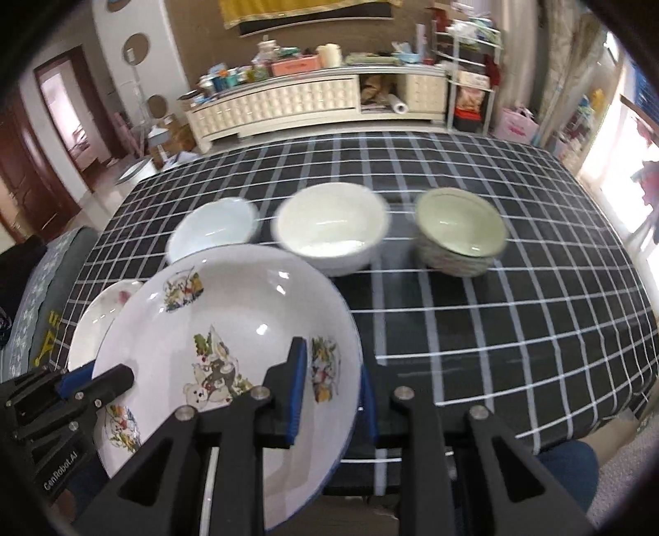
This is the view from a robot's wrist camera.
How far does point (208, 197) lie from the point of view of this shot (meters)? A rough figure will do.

I'd estimate 0.40 m.

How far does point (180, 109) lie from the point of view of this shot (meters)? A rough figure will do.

I'd estimate 1.45 m.

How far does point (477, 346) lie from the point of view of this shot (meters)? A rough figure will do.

I'd estimate 0.21 m.

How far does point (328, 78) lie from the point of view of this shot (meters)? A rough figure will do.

I'd estimate 1.16 m.

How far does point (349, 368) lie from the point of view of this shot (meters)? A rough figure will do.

I'd estimate 0.10 m.

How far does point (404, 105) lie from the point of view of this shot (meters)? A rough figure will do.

I'd estimate 1.30 m.

